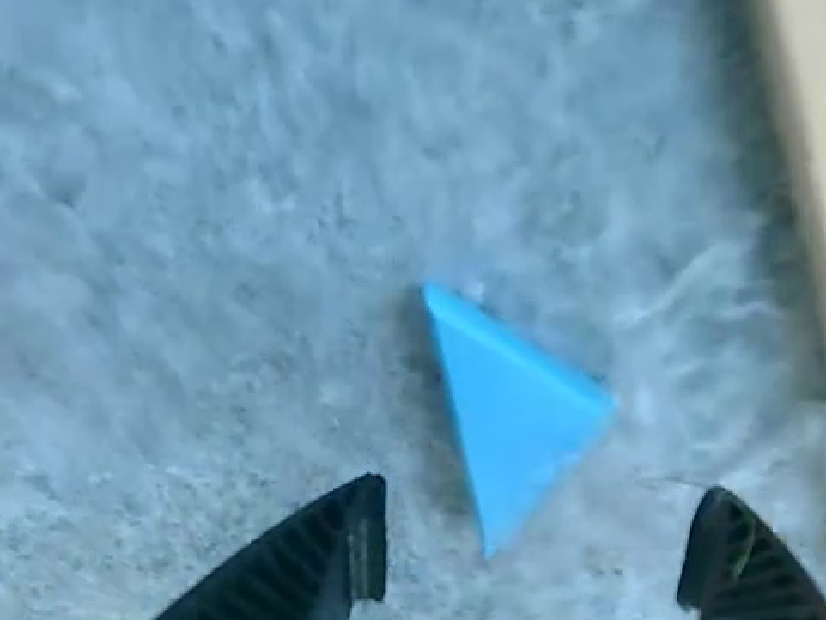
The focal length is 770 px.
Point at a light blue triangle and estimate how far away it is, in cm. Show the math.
Position in the image: (514, 406)
Opposite edges: (454, 421), (601, 386)
Size in the image = sqrt((601 - 454)^2 + (421 - 386)^2) = 151 px
Actual size: about 2.4 cm
Distance = focal length * actual size / size in the image = 770 * 2.4 / 151 = 12.2 cm
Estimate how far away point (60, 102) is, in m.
0.108
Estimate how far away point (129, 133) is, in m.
0.109
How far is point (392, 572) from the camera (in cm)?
14.0
